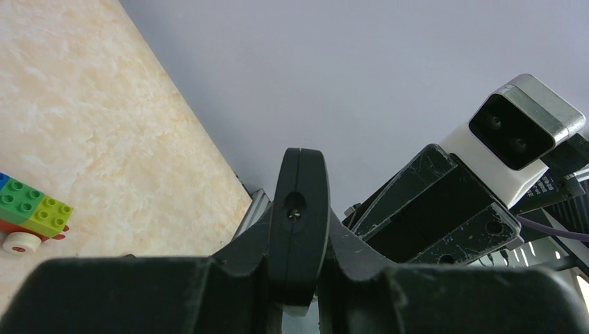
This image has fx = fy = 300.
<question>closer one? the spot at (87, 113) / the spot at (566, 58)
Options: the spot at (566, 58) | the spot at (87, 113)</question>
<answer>the spot at (87, 113)</answer>
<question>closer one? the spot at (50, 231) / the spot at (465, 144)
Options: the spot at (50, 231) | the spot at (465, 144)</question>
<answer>the spot at (465, 144)</answer>
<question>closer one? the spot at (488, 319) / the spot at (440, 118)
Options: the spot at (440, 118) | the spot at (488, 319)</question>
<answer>the spot at (488, 319)</answer>
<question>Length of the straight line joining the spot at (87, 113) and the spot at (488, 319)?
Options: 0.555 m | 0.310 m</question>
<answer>0.555 m</answer>
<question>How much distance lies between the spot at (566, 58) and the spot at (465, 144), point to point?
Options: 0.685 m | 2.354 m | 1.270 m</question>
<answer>0.685 m</answer>
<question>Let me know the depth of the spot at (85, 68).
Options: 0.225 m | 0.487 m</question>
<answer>0.487 m</answer>
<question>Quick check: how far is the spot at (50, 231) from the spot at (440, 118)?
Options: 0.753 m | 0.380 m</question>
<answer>0.753 m</answer>
